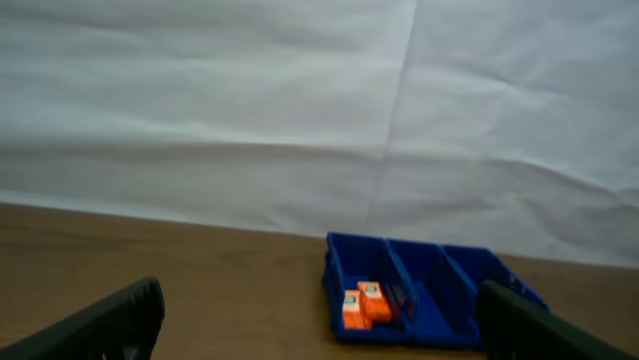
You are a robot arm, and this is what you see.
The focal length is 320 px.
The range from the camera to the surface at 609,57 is 60.4 cm.
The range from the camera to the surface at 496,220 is 69.7 cm.
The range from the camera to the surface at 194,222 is 63.6 cm.
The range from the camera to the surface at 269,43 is 54.5 cm.
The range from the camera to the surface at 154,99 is 55.8 cm.
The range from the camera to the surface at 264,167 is 61.1 cm.
